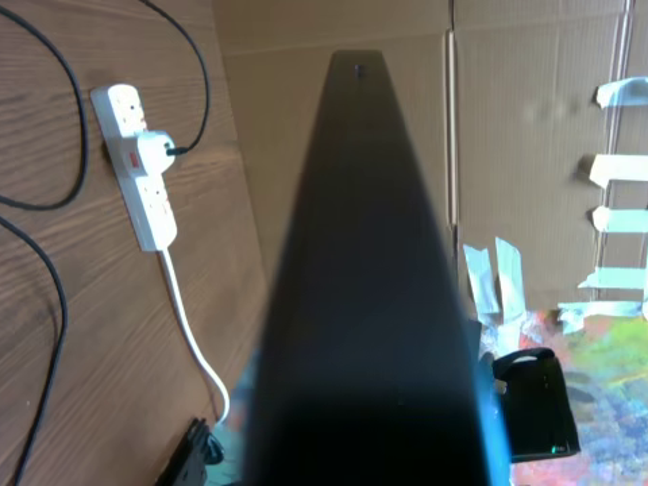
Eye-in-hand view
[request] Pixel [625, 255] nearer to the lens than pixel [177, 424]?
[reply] no
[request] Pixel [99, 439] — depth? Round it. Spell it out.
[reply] fifty centimetres
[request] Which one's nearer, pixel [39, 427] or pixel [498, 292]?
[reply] pixel [39, 427]
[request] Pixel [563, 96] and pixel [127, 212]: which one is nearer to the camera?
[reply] pixel [127, 212]
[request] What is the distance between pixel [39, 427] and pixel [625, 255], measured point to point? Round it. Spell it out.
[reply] one hundred four centimetres
